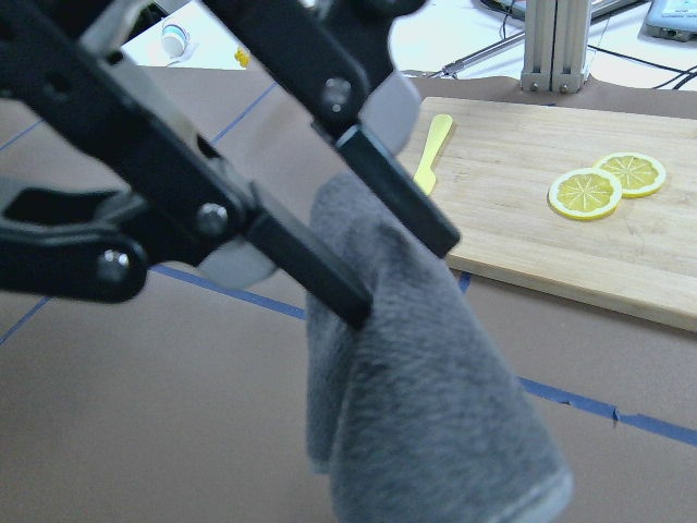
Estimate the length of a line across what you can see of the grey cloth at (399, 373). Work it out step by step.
True size ≈ 6.3 cm
Edge pixels: (307, 428), (481, 326)
Apparent size = √((481 - 307)² + (428 - 326)²) = 202 px
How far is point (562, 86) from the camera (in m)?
0.566
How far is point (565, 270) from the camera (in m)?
0.386
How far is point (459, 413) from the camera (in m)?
0.123
